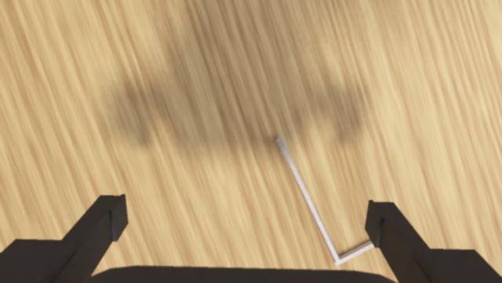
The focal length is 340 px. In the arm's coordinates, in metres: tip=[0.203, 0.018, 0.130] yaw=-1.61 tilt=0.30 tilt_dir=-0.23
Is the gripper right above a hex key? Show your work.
Hex key: at (314, 211)
Spot straight below the gripper: (242, 188)
Gap right in the image ~ 0.044 m
Gap up in the image ~ -0.012 m
Image right, in the arm's axes = (cos(yaw), sin(yaw)) = (cos(-1.61), sin(-1.61)) = (-0.039, -0.999)
Image up, in the arm's axes = (-sin(yaw), cos(yaw)) = (0.999, -0.039)
Move = gap right * image right + gap up * image up = 0.044 * (-0.039, -0.999) + (-0.012) * (0.999, -0.039) = (-0.014, -0.043) m
New position = tip + move = (0.203, 0.018) + (-0.014, -0.043) = (0.189, -0.025) m
Length of the move = sqrt((-0.014)**2 + (-0.043)**2) = 0.045 m
Lined up (within 0.02 m)? 0.045 >= 0.02, so no
